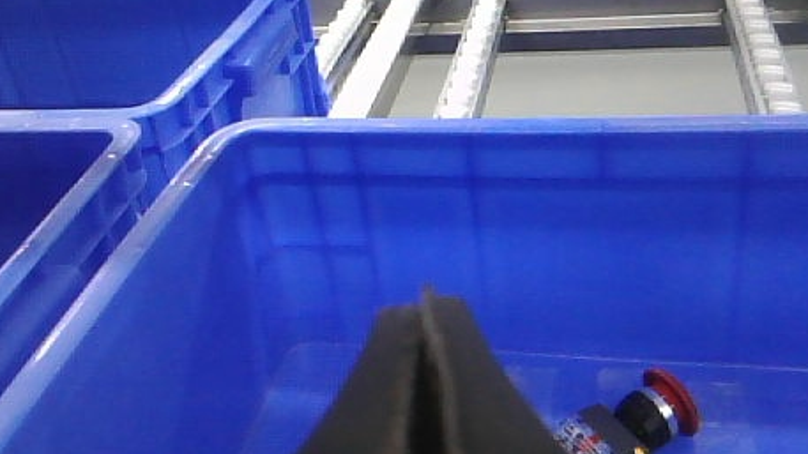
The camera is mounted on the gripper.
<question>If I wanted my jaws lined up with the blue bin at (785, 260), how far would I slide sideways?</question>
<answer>right: 19.5 centimetres</answer>
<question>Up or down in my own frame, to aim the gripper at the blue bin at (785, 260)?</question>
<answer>down</answer>
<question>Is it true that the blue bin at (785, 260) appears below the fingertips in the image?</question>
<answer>no</answer>
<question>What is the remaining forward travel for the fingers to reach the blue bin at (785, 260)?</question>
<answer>31.2 centimetres</answer>
